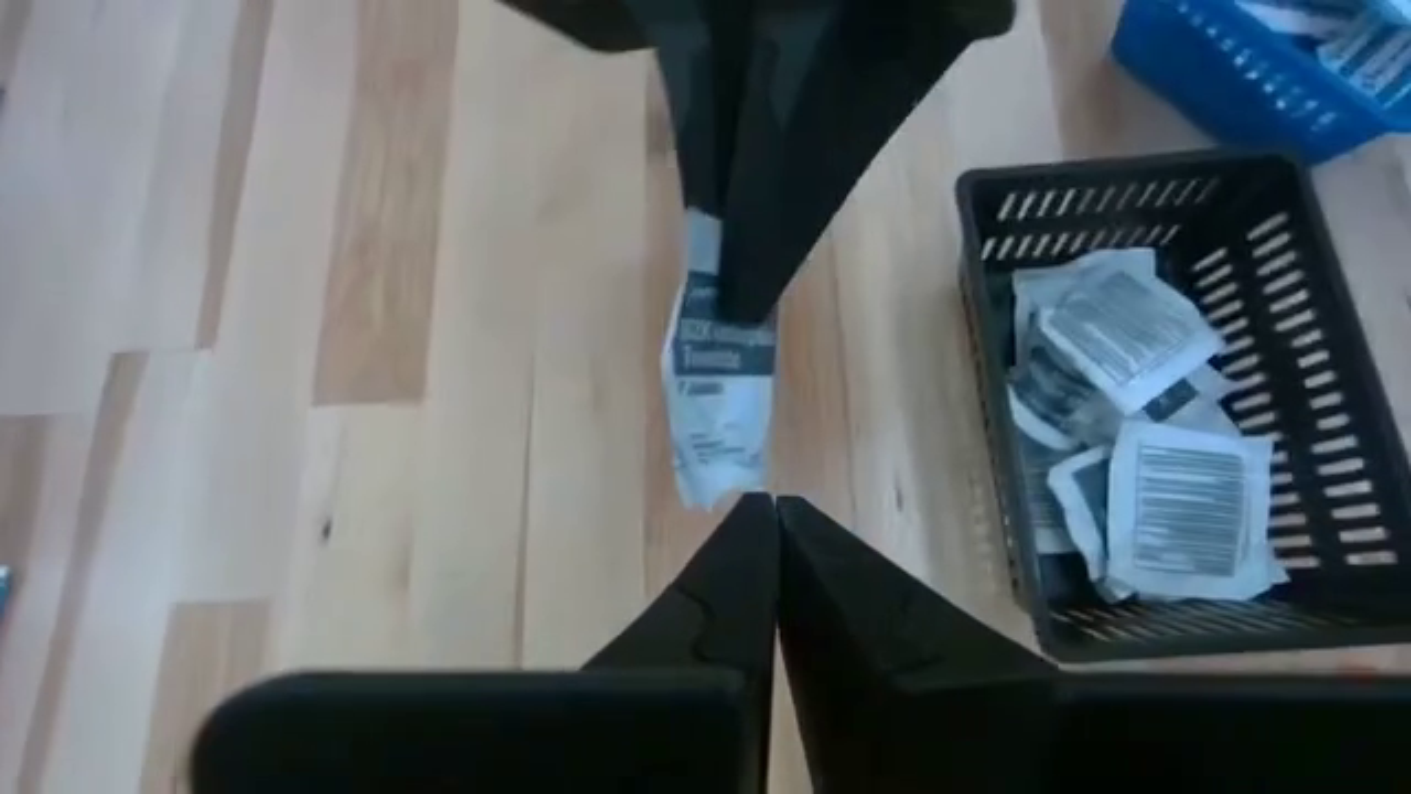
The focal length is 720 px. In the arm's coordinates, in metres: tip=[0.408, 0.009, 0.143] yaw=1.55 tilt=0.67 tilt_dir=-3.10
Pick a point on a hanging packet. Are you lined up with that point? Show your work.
Hanging packet: at (722, 398)
Going straight down, the gripper lands at: (757, 580)
Error right in the picture ≈ -0.009 m
Error up in the picture ≈ 0.025 m
Picture right, in the arm's axes = (cos(yaw), sin(yaw)) = (cos(1.55), sin(1.55)) = (0.021, 1.000)
Picture up, in the arm's axes = (-sin(yaw), cos(yaw)) = (-1.000, 0.021)
Move = error right * picture right + error up * picture up = -0.009 * (0.021, 1.000) + 0.025 * (-1.000, 0.021) = (-0.025, -0.008) m
Goal = tip + move = (0.408, 0.009) + (-0.025, -0.008) = (0.383, 0.001) m
Length of the move = sqrt((-0.025)^2 + (-0.008)^2) = 0.026 m
Lined up (within 0.02 m)? 0.026 >= 0.02, so no
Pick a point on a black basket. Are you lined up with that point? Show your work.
Black basket: at (1257, 331)
Going straight down, the gripper lands at: (757, 580)
Error right in the picture ≈ 0.171 m
Error up in the picture ≈ 0.081 m
Picture right, in the arm's axes = (cos(yaw), sin(yaw)) = (cos(1.55), sin(1.55)) = (0.021, 1.000)
Picture up, in the arm's axes = (-sin(yaw), cos(yaw)) = (-1.000, 0.021)
Move = error right * picture right + error up * picture up = 0.171 * (0.021, 1.000) + 0.081 * (-1.000, 0.021) = (-0.077, 0.173) m
Goal = tip + move = (0.408, 0.009) + (-0.077, 0.173) = (0.331, 0.182) m
Length of the move = sqrt((-0.077)^2 + 0.173^2) = 0.189 m
Lined up (within 0.02 m)? 0.189 >= 0.02, so no
